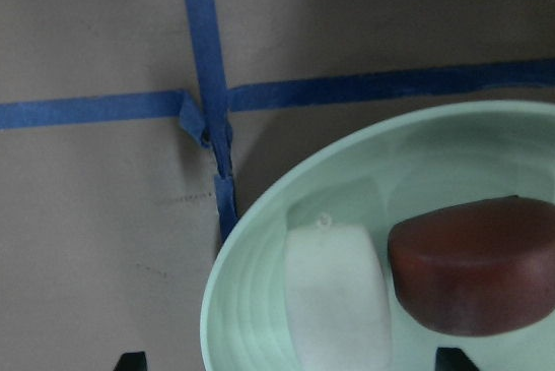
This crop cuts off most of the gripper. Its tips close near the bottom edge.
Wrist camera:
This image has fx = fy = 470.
Side offset from my fingertips to the pale green plate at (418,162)?
Right: 5.0 centimeters.

Give me the range from the camera to the pale green plate.
17.5 centimeters.

